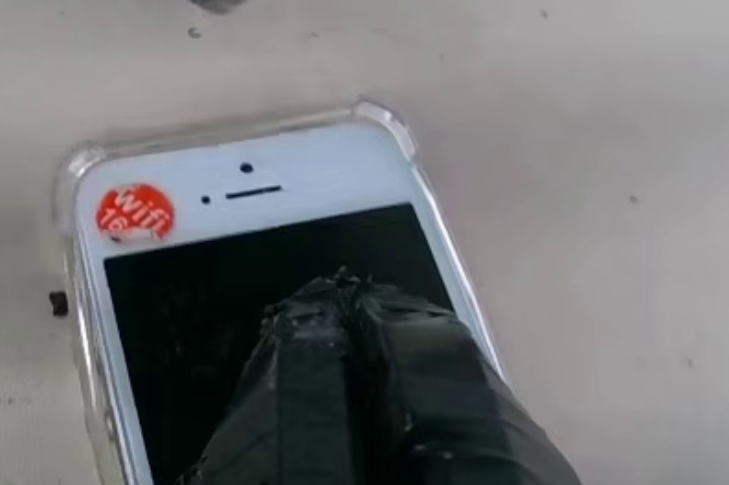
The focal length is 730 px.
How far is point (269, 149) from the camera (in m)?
0.111
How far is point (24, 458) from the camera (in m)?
0.092
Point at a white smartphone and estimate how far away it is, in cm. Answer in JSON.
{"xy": [199, 236], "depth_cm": 10.4}
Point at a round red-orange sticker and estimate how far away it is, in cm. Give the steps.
Position in the image: (134, 212)
Endpoints: (95, 213), (172, 209)
Size in pixels = √((172 - 95)² + (213 - 209)²) = 77 px
Real size ≈ 1.1 cm
Distance from the camera = focal length · real size / size in pixels = 730 · 1.1 / 77 = 10.4 cm
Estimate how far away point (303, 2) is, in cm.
12.3
